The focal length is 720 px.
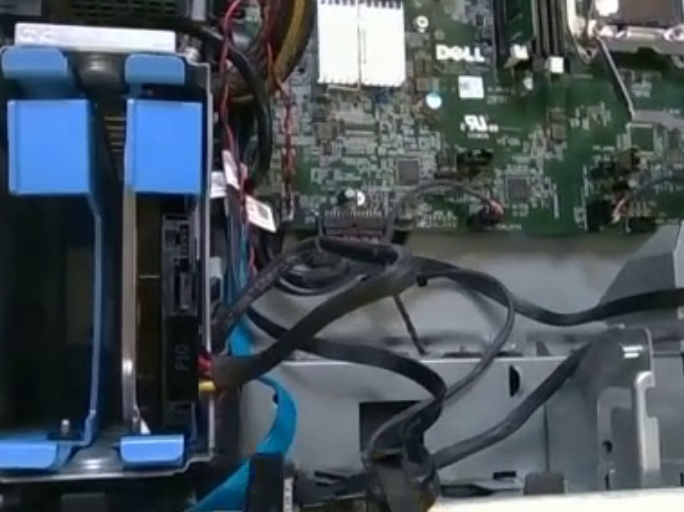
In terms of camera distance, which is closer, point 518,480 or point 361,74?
point 518,480

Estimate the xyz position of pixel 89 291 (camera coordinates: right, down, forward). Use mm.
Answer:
(-119, 17, 328)

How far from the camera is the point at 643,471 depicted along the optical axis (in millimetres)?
214

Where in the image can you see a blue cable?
(277, 431)

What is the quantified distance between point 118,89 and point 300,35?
106mm

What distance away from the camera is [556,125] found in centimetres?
38.3

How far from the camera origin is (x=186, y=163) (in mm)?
195

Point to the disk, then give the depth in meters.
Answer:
(172,312), 0.191 meters

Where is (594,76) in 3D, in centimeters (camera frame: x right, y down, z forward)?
(13.3, -9.5, 39.4)

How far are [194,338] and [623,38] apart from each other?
1.017ft

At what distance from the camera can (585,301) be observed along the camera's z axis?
0.39 meters

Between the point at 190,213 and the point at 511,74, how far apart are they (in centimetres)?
23.8

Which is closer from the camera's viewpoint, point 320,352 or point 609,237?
point 320,352

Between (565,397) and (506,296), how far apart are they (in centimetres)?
11.9

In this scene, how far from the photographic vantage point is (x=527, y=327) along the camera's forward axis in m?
0.37

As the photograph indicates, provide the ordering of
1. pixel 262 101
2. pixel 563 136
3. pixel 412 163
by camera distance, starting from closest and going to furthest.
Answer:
pixel 262 101 → pixel 412 163 → pixel 563 136

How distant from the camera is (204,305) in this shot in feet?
0.65

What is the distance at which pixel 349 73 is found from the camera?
0.35m

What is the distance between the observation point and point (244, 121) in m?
0.29
